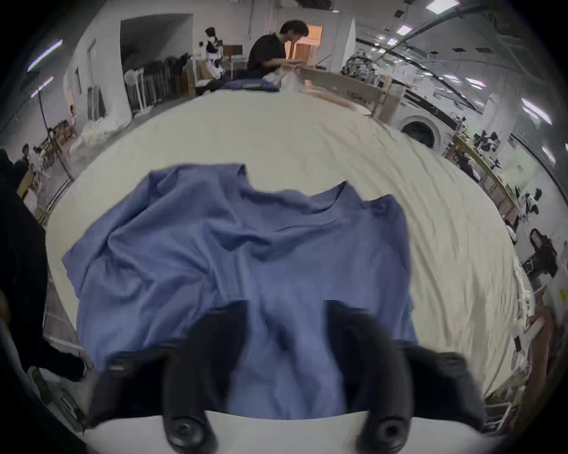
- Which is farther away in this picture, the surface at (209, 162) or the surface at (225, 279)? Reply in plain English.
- the surface at (209, 162)
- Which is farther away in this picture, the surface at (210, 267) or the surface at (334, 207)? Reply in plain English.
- the surface at (334, 207)
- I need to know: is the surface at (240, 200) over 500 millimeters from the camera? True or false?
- false
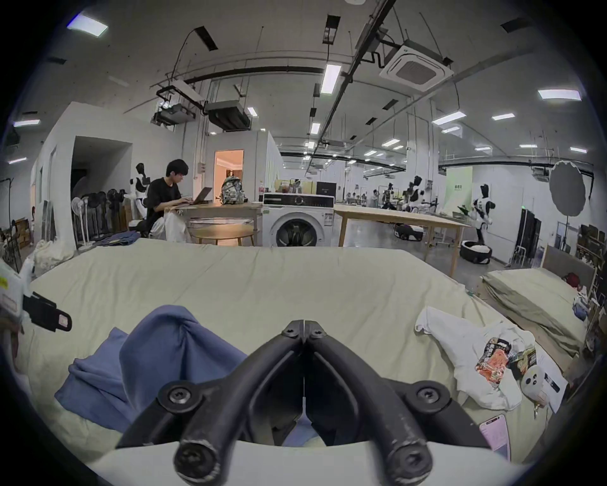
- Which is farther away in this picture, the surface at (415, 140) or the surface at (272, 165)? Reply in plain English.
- the surface at (272, 165)
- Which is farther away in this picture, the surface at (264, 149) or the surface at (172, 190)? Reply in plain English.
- the surface at (264, 149)
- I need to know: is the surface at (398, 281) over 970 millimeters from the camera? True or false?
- false
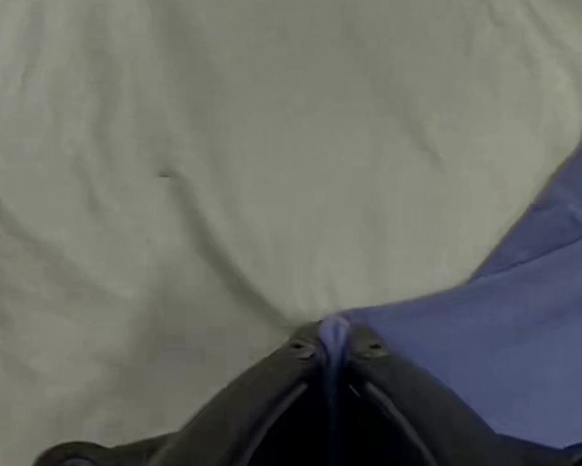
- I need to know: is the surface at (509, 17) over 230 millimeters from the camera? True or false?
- false
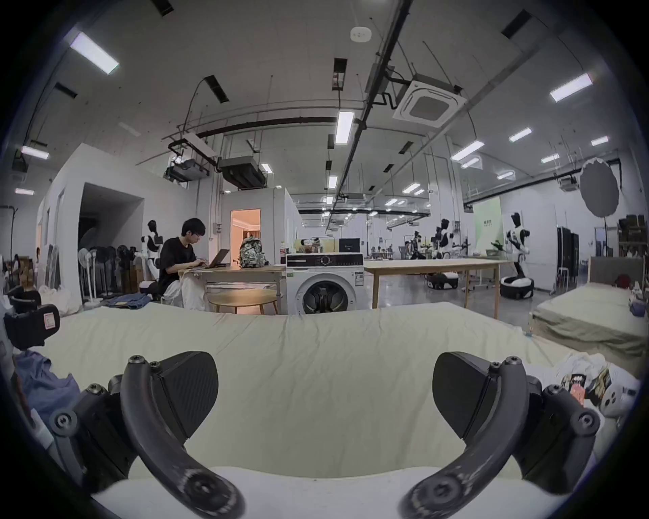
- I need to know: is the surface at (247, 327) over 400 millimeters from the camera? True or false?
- true
